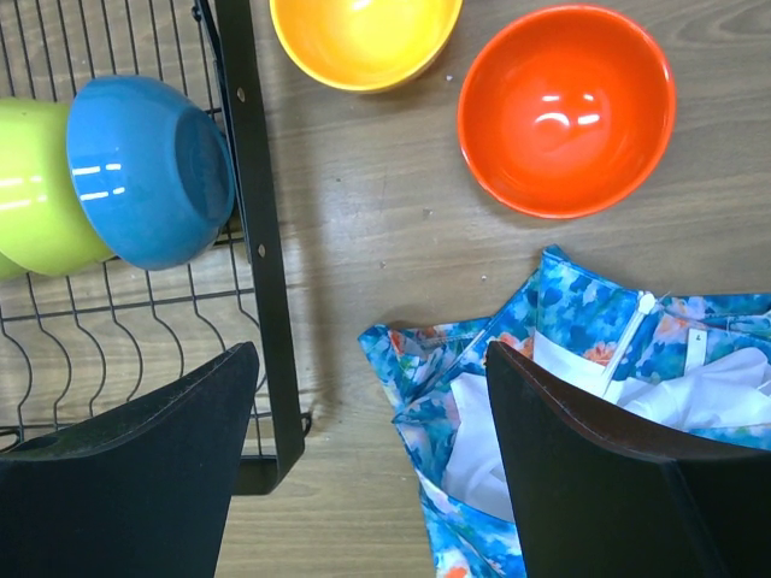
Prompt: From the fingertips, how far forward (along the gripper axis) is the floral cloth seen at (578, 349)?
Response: About 6.5 cm, forward only.

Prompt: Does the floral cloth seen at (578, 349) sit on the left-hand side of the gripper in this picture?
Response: No

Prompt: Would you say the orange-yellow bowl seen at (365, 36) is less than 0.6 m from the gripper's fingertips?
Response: Yes

